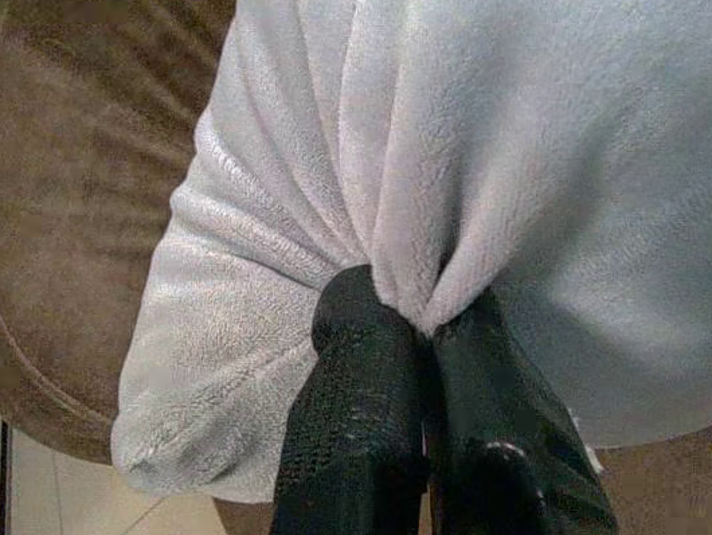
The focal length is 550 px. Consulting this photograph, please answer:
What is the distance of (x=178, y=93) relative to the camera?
47.9 cm

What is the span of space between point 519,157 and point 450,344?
0.03 m

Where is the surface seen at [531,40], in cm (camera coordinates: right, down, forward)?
(2.1, -2.7, 6.4)

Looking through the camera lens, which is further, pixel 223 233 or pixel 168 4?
pixel 168 4

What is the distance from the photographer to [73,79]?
461 millimetres

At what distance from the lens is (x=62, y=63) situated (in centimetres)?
45.8

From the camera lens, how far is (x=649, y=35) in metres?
0.06

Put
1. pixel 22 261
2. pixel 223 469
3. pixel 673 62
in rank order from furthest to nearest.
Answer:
pixel 22 261
pixel 223 469
pixel 673 62

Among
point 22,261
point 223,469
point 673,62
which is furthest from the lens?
point 22,261

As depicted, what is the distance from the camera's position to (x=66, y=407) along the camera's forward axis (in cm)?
44.8

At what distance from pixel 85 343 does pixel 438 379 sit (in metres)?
0.45

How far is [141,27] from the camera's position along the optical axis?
455mm

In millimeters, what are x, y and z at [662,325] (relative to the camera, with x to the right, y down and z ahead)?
(54, 10, 94)

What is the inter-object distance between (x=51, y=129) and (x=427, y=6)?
48.3cm

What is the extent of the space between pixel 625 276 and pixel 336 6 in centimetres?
6.0

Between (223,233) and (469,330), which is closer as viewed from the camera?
(469,330)

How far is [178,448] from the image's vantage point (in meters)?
0.11

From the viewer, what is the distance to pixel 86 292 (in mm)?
460

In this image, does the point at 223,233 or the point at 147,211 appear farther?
the point at 147,211

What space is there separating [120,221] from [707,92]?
1.589 ft

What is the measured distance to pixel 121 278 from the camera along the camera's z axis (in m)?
0.48

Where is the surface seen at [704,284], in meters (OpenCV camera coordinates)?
(0.057, 0.003, 0.088)

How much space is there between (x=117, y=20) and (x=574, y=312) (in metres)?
0.48
